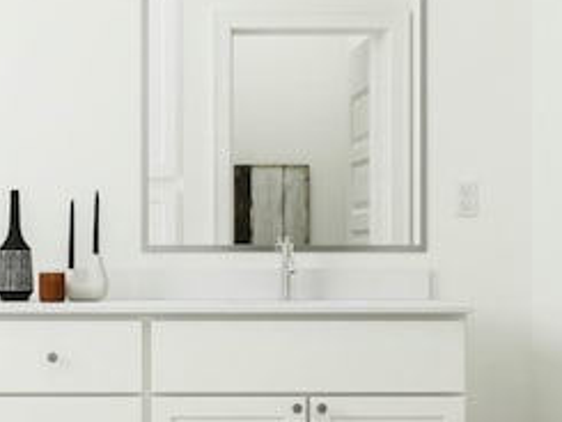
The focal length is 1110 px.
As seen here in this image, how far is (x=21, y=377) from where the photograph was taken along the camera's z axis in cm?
279

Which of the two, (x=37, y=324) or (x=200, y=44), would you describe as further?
(x=200, y=44)

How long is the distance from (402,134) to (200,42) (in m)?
0.66

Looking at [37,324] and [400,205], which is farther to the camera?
[400,205]

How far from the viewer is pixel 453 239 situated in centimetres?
344

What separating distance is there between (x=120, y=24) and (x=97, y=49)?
10cm

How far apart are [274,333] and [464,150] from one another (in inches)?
36.7

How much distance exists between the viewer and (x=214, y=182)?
3.34m

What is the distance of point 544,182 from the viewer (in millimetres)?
3387

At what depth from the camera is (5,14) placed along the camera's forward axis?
3239 millimetres

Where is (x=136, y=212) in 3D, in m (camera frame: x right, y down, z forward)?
(-0.43, 0.00, 3.28)

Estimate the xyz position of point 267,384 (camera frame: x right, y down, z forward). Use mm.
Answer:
(-37, 449, 2885)

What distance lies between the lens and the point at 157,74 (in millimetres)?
3321

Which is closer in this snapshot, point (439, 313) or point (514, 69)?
point (439, 313)

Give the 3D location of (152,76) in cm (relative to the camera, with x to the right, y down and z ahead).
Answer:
(-38, -40, 332)

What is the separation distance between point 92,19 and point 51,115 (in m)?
0.31

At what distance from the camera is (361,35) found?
3419 mm

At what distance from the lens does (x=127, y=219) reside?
3.27 metres

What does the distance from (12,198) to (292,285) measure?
2.84ft

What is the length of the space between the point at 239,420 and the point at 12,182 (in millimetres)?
997

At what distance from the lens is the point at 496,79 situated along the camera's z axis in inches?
137
